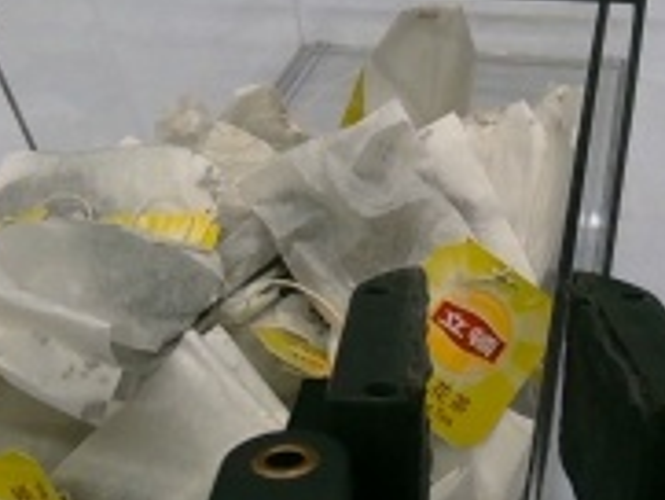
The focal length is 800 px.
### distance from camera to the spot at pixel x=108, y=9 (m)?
Looks like 0.217 metres.

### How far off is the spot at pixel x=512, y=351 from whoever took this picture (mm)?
I'd say 140 millimetres.

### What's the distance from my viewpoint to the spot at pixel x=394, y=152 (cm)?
That's 17.1 centimetres.

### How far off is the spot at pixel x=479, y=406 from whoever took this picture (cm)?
I'd estimate 13.6 centimetres.

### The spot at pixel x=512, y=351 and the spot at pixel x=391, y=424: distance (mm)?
I'd say 69 millimetres.

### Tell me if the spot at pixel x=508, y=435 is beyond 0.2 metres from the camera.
no

